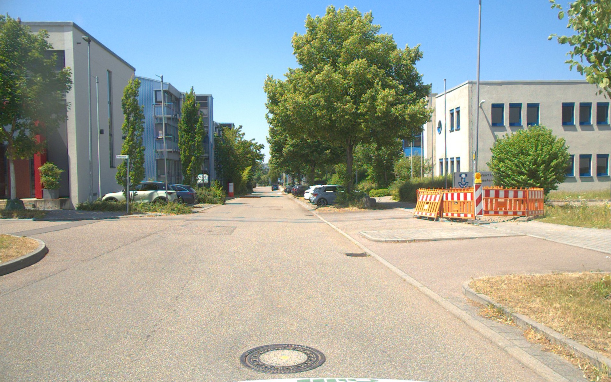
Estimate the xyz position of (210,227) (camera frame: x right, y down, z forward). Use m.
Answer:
(-3.73, 1.39, 19.13)

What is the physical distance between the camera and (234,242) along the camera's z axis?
1429 cm

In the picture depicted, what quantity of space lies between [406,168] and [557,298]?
34.1 metres

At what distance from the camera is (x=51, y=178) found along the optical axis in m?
26.9

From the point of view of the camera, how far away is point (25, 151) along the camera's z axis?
24.5m

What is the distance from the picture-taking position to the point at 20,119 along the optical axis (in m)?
22.5

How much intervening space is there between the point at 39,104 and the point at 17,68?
228 cm

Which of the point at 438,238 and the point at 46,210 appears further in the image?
the point at 46,210

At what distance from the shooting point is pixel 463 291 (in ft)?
23.9

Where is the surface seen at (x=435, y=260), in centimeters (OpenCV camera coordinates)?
(254, 141, 1044)

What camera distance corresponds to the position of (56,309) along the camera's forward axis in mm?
6461

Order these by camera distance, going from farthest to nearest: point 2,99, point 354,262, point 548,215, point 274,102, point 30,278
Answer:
point 274,102, point 2,99, point 548,215, point 354,262, point 30,278

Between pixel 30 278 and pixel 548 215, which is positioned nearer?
pixel 30 278

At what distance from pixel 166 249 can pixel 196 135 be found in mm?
30198

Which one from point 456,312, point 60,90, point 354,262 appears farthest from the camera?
point 60,90

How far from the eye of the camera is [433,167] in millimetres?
42084

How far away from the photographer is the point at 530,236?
44.4 feet

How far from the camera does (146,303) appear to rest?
676 cm

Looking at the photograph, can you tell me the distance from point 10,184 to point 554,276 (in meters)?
23.5

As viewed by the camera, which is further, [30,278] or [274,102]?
[274,102]

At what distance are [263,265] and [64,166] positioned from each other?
870 inches

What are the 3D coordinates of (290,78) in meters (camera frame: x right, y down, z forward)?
(-1.19, -6.25, 30.86)

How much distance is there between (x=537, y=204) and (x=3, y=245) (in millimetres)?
17303
